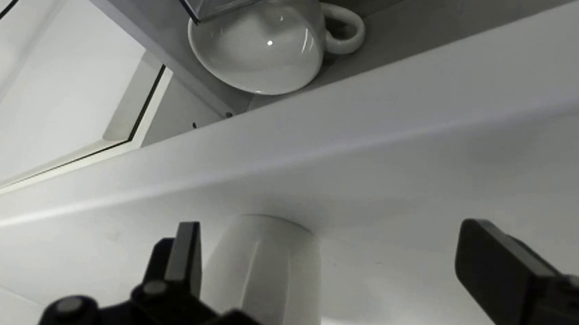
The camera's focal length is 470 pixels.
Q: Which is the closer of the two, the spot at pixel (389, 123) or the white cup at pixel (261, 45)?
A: The spot at pixel (389, 123).
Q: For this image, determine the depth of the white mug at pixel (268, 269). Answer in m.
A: 0.18 m.
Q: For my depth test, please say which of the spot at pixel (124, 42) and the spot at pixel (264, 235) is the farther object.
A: The spot at pixel (124, 42).
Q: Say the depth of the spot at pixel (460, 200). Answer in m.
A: 0.17 m.
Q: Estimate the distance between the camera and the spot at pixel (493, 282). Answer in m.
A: 0.14 m.
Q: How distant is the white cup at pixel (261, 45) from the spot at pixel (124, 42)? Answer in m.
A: 0.15 m.
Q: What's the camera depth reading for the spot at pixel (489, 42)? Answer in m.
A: 0.15 m.
